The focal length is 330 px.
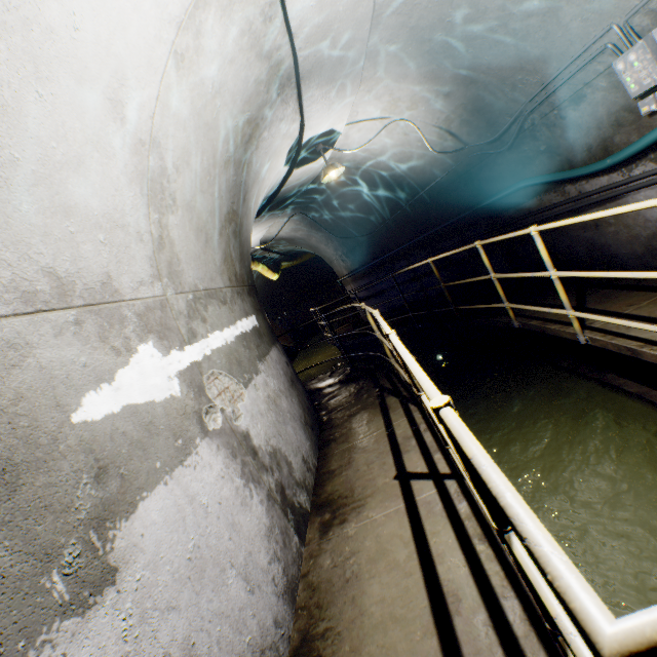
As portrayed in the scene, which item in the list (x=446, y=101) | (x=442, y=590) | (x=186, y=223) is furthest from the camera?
(x=446, y=101)

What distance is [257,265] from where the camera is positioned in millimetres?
11242

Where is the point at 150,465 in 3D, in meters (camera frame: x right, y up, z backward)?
(-0.89, -0.68, -1.64)

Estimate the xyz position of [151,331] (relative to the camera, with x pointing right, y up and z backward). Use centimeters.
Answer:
(-112, -2, -207)

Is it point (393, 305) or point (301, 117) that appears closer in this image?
point (301, 117)

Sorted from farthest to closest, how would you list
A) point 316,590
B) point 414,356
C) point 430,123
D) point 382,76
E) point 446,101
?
point 414,356
point 430,123
point 446,101
point 382,76
point 316,590

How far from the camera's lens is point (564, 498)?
118 inches

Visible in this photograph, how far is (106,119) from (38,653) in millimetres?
2275

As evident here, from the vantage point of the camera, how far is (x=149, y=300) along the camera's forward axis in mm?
2145

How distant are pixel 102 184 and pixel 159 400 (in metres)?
1.25

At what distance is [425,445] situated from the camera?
3.08m

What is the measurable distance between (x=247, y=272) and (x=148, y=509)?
11.7ft

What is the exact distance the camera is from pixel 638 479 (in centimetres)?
282

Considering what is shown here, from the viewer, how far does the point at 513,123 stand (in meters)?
4.47

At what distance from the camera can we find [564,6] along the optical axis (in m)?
2.96

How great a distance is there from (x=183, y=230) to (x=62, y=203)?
3.90ft

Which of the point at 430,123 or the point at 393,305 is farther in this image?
the point at 393,305

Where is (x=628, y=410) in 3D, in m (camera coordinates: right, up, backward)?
(3.08, -0.84, -3.37)

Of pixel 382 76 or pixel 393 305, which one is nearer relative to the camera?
pixel 382 76

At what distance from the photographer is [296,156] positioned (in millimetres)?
5430

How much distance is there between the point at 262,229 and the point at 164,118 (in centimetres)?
634

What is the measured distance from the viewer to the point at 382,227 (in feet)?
27.0

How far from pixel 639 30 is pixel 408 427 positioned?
13.3 feet
